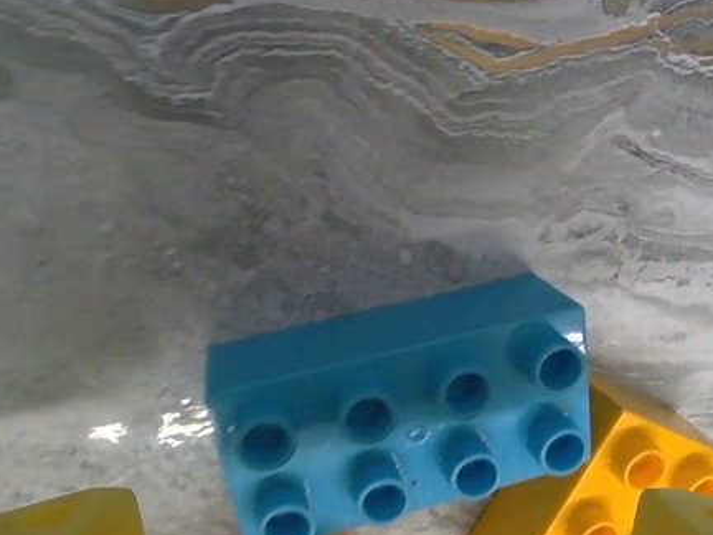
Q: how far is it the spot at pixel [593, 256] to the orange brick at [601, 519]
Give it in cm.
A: 4.9
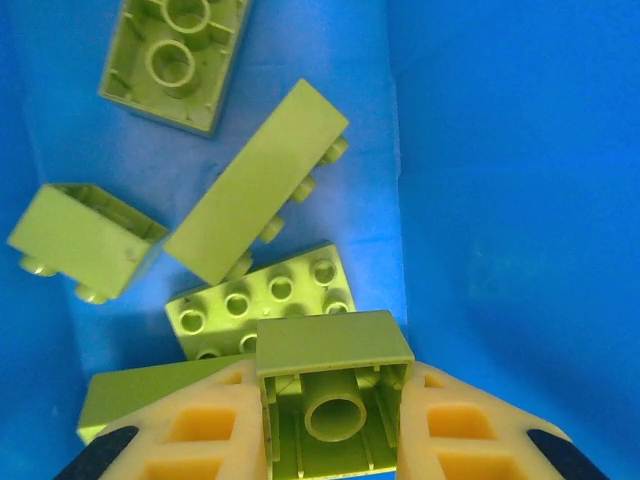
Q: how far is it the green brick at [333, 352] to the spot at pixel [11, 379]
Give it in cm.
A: 8.9
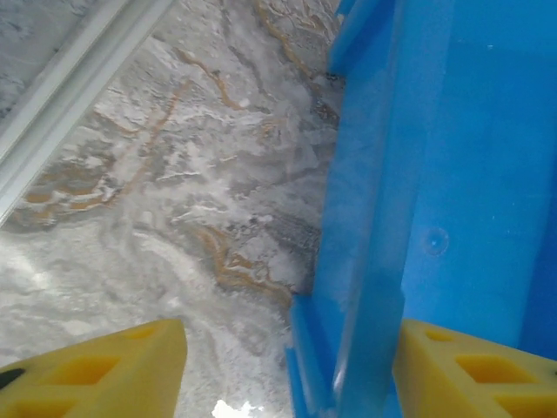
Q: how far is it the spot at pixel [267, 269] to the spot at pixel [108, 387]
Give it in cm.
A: 13.5
